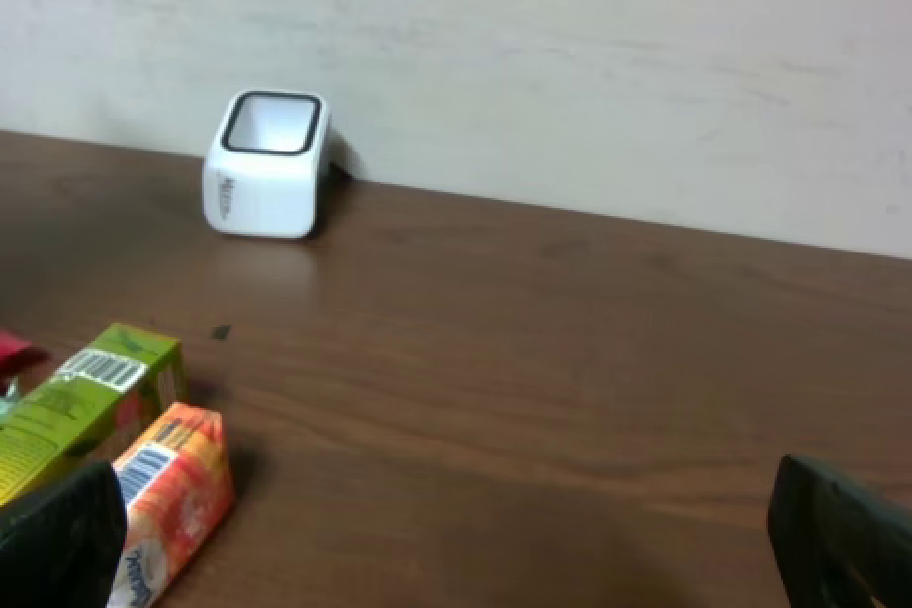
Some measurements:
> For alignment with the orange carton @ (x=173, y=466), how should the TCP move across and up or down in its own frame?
left: 10.0 cm, down: 9.1 cm
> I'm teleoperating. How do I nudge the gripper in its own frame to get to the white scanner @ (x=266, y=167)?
left: 13.2 cm, down: 5.1 cm, forward: 40.5 cm
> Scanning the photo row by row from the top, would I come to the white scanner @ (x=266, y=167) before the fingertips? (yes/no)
yes
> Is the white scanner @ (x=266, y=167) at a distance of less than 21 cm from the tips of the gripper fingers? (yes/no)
no
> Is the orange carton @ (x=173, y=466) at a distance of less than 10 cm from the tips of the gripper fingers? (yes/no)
no
